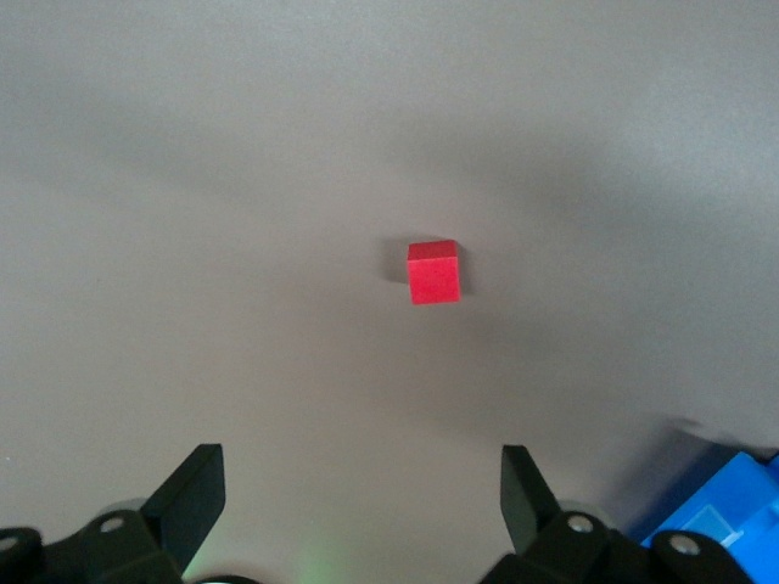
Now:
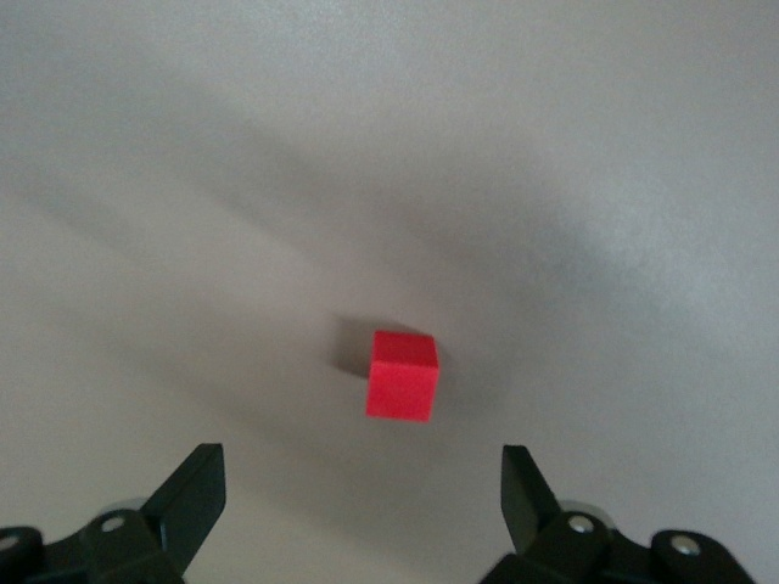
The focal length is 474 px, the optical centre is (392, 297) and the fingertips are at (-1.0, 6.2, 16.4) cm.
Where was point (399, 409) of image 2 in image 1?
[434, 294]
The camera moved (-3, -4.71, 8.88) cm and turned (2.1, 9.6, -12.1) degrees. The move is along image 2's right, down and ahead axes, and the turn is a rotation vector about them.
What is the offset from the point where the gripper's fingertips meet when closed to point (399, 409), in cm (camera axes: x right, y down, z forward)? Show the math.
Same point in image 1: (434, 294)
Lens distortion: small
Without the rotation = (434, 294) rotated by (-2.1, -9.6, 12.1) degrees = (353, 312)
Shift in y = 312 - 409 = -97 px
Pixels from centre = 312 - 297 = 15 px
Depth = (focal length * move down - pixels from centre * move ahead) / shift = (474 * (-4.71) - 15 * 8.88) / (-97) = (-2232.54 - 133.2) / (-97) = -2365.74 / (-97) = 24.4 cm
Right of the camera = (x - centre x) * depth / focal length = (399 - 392) * 24.4 / 474 = 0.4 cm
Down from the camera = (y - centre y) * depth / focal length = (409 - 297) * 24.4 / 474 = 5.8 cm
Offset = (right, down, depth) - fingertips = (0.4, 5.8, 24.4) - (-1.0, 6.2, 16.4) = (1.4, -0.4, 8.0) cm
Between the fingers? no
